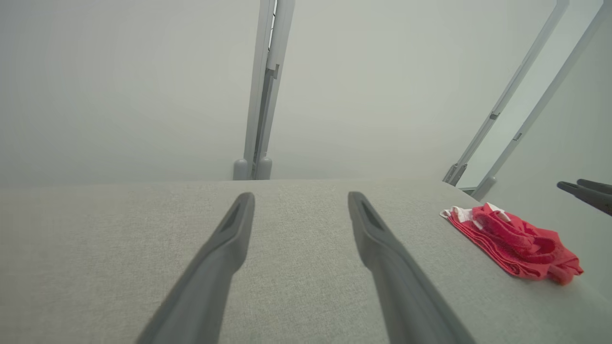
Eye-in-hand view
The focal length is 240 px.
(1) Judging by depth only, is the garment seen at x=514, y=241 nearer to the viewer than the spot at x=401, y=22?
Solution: yes
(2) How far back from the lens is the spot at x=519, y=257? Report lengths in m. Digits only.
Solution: 0.338
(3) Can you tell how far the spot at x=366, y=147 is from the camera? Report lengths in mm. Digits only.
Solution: 833
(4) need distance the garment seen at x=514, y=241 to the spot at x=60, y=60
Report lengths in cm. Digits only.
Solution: 79.8
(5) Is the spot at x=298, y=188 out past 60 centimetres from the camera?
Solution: no
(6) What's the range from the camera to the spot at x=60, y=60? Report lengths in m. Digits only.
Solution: 0.398
